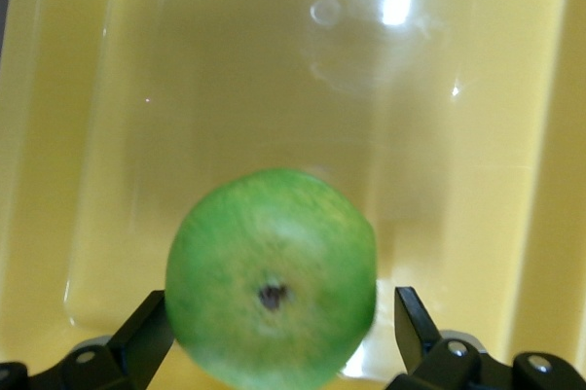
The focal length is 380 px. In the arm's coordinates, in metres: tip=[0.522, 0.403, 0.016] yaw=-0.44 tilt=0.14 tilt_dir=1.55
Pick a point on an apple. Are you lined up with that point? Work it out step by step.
Apple: at (284, 328)
Where the gripper would land: (284, 295)
Error right in the image ≈ 0.006 m
Error up in the image ≈ 0.008 m, after correcting for the viewing angle (in raw pixels, the point is below the landing spot)
Image right, in the arm's axes = (cos(yaw), sin(yaw)) = (cos(-0.44), sin(-0.44)) = (0.905, -0.426)
Image up, in the arm's axes = (-sin(yaw), cos(yaw)) = (0.426, 0.905)
Move = error right × image right + error up × image up = 0.006 × (0.905, -0.426) + 0.008 × (0.426, 0.905) = (0.009, 0.005) m
Target = tip + move = (0.522, 0.403) + (0.009, 0.005) = (0.531, 0.408) m
Length of the move = √(0.009² + 0.005²) = 0.010 m
Lined up (within 0.02 m)? 0.010 < 0.02, so yes
